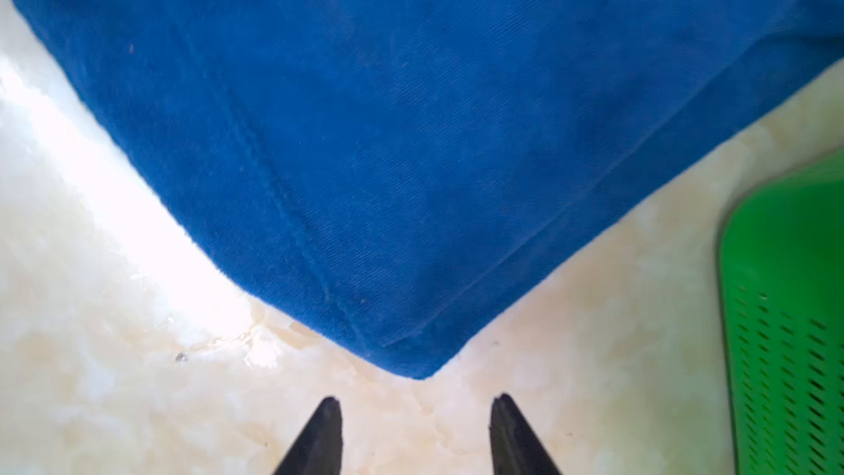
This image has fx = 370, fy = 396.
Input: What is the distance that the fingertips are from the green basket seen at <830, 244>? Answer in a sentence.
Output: The green basket seen at <830, 244> lies roughly 0.181 m from the fingertips.
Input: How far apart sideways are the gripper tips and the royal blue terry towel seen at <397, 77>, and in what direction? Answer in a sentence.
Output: Centering the tool tip on the royal blue terry towel seen at <397, 77> calls for a sideways translation of 0.005 m to the left.
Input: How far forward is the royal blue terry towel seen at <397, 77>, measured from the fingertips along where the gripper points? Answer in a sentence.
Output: Ignoring sideways offset, the royal blue terry towel seen at <397, 77> is ahead of the fingertips along the approach axis by 0.083 m.
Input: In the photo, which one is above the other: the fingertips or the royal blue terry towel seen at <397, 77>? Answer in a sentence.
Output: In the photo, the royal blue terry towel seen at <397, 77> is above the fingertips.
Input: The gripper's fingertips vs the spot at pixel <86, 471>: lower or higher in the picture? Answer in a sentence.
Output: In the picture, the gripper's fingertips appear higher than the spot at pixel <86, 471>.
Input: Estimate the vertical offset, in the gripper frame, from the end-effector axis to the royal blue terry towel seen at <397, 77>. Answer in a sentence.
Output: The vertical component of the royal blue terry towel seen at <397, 77>'s offset from the gripper axis, in the wrist image, is 0.066 m up.
